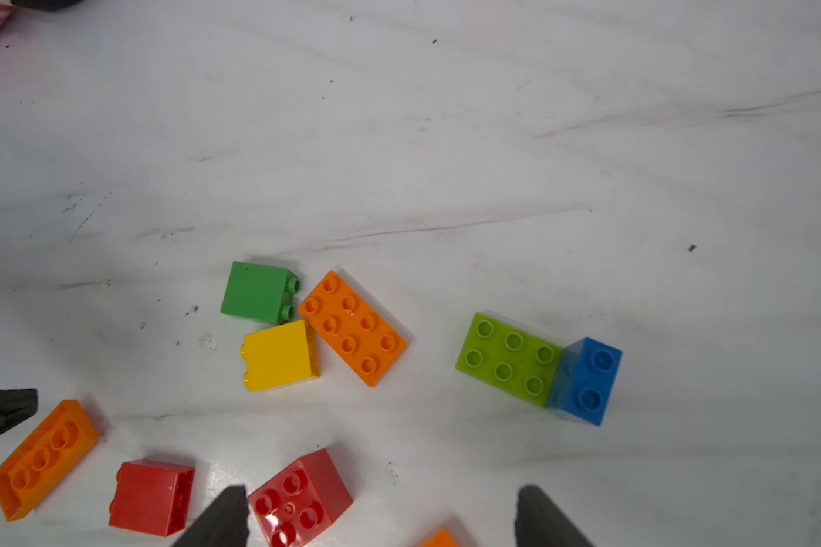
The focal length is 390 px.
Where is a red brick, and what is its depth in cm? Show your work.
Location: (298, 500)
Endpoints: (277, 474), (322, 533)
Apparent span = √((322 - 277)² + (533 - 474)²) = 74 px
True span ≈ 3.3 cm
Distance from the camera = focal length · true span / apparent span = 390 · 3.3 / 74 = 17.4 cm
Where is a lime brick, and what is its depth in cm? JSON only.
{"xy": [508, 357], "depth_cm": 21.1}
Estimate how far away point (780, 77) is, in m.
0.23
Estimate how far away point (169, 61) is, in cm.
32.2
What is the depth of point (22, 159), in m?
0.32
